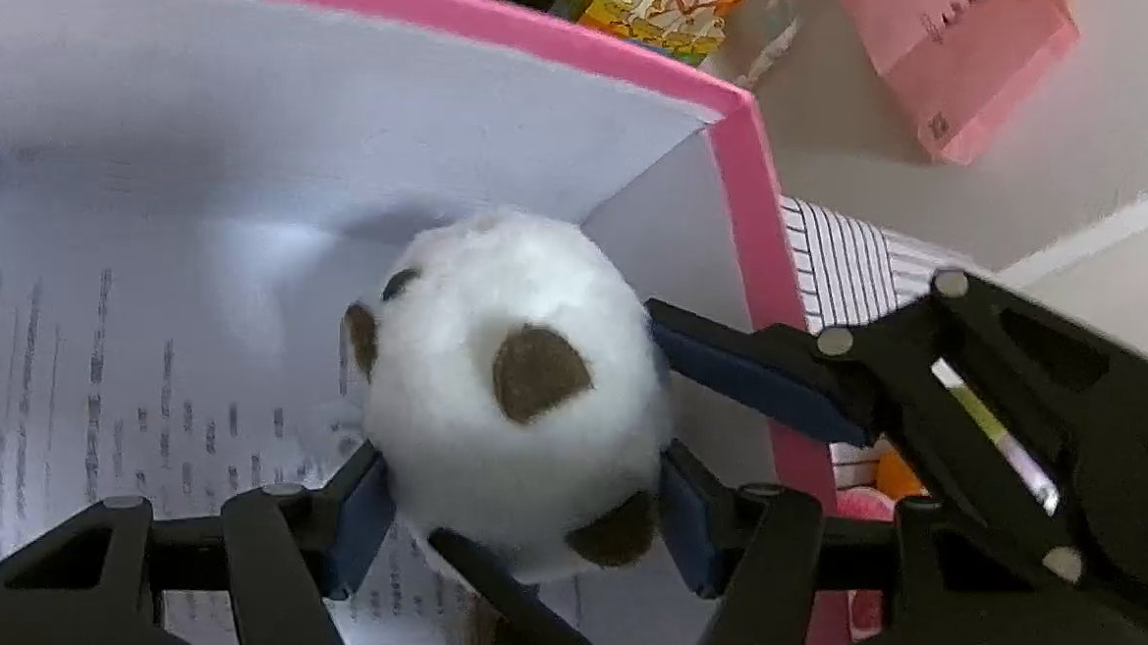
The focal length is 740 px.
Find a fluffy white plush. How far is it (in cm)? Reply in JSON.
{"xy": [505, 483], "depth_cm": 13.2}
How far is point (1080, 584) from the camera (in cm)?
8.0
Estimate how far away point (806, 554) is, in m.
0.080
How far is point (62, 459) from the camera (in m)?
0.160
